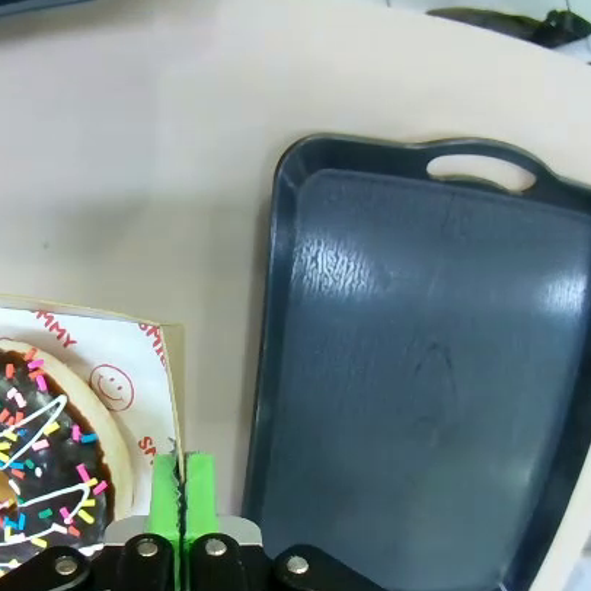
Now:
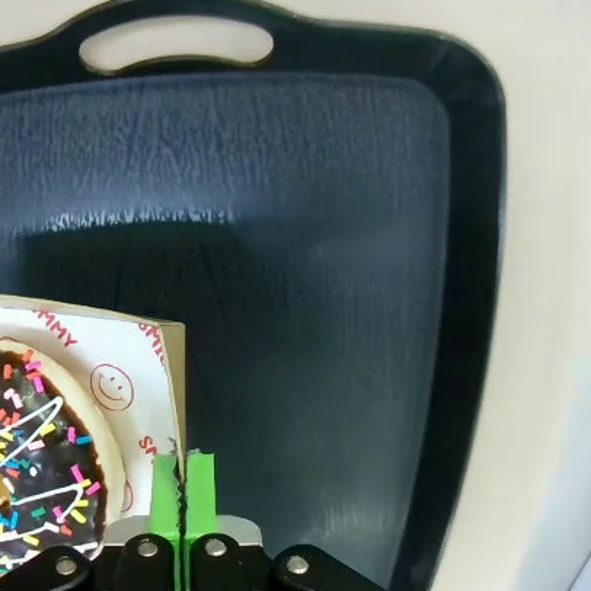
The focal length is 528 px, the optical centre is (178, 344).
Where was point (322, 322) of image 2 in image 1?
[525, 360]
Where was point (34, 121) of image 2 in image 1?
[378, 199]
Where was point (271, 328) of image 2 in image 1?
[499, 362]
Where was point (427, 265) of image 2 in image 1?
[579, 328]
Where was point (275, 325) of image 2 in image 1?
[501, 360]
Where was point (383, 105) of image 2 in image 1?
[574, 230]
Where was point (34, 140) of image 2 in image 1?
[376, 213]
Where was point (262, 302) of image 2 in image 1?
[497, 345]
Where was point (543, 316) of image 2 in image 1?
out of view
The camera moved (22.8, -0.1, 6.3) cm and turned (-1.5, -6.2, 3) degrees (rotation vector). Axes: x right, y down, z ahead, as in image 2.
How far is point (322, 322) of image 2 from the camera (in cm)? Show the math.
Match in image 1: (525, 360)
Lens distortion: too large to triangulate
Depth ~ 24.6 cm
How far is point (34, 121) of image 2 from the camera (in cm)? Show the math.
Match in image 1: (378, 199)
Lens distortion: too large to triangulate
Depth ~ 23.6 cm
